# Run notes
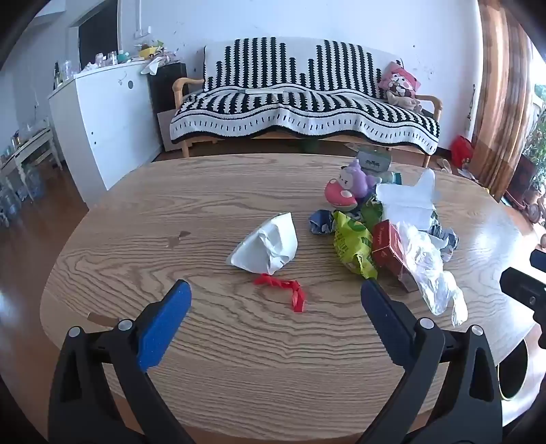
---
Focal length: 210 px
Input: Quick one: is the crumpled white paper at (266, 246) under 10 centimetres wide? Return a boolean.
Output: true
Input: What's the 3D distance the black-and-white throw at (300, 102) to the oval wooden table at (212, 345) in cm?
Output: 111.3 centimetres
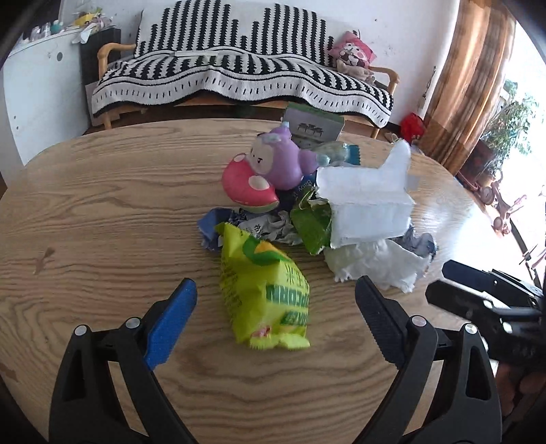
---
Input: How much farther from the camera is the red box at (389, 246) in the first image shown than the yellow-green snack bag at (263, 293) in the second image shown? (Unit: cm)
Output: 9.5 centimetres
